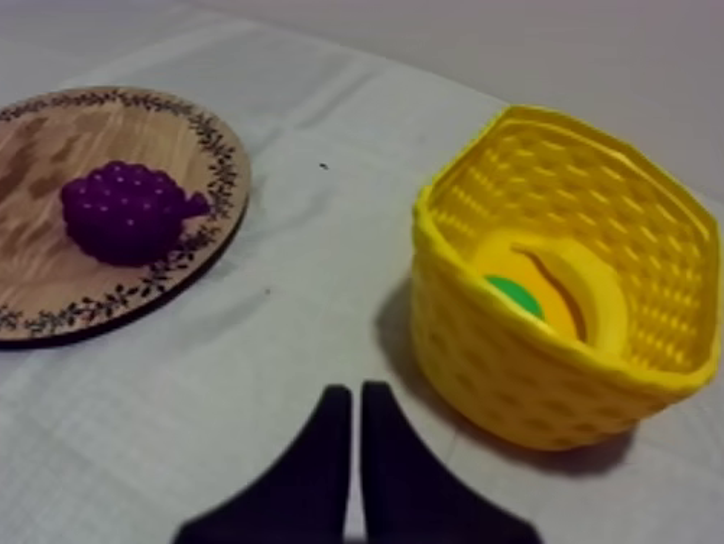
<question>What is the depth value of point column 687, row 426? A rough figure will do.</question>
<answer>roughly 33 cm</answer>
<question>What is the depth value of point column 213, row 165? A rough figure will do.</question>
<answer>roughly 42 cm</answer>
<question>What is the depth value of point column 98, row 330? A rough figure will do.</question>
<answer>roughly 30 cm</answer>
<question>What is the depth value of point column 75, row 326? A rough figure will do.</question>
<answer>roughly 29 cm</answer>
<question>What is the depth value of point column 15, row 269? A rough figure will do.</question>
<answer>roughly 32 cm</answer>
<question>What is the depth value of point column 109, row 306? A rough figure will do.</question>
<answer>roughly 31 cm</answer>
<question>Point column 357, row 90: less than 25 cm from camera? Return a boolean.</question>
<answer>false</answer>
